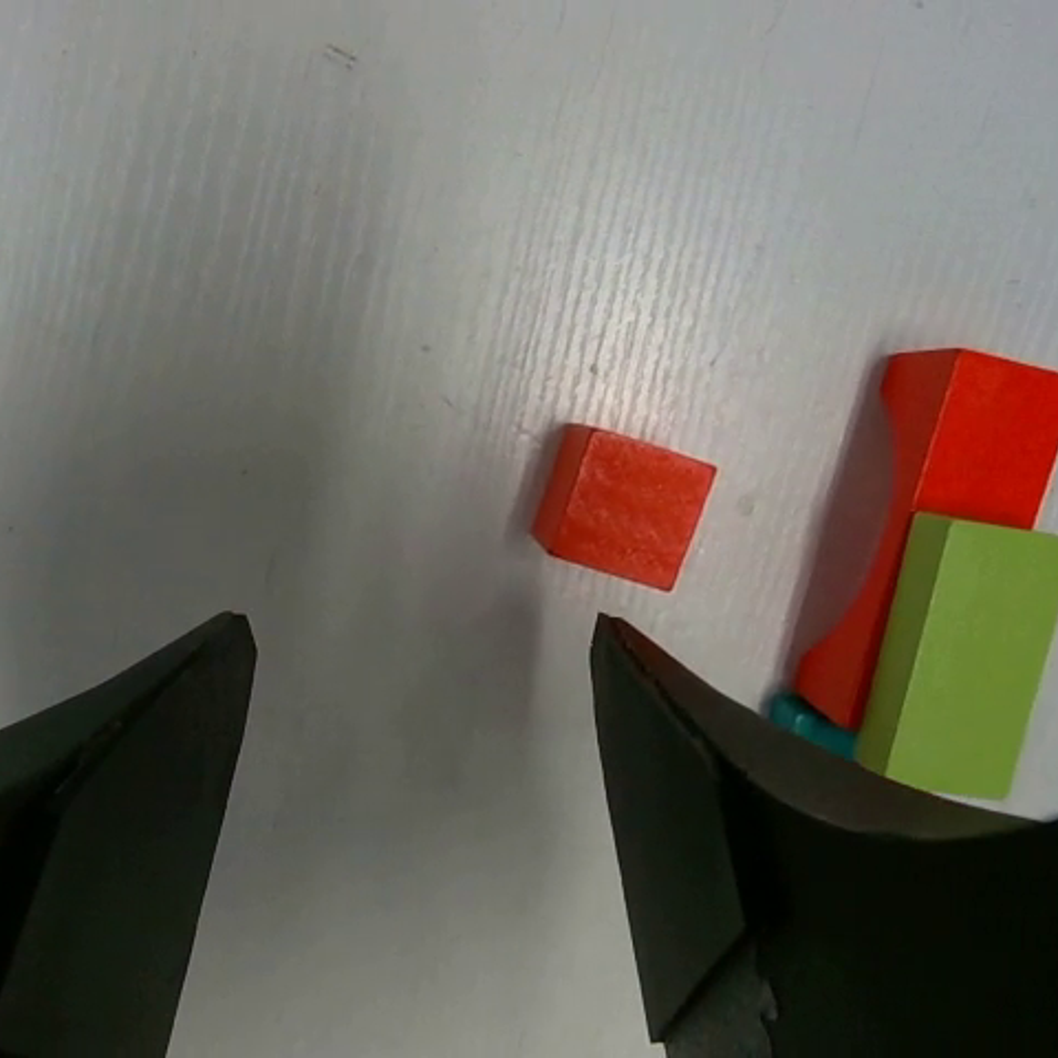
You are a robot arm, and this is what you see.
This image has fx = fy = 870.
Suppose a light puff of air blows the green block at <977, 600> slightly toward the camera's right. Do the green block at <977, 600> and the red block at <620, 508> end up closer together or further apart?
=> further apart
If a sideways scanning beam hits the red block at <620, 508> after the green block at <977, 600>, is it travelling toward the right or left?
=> left
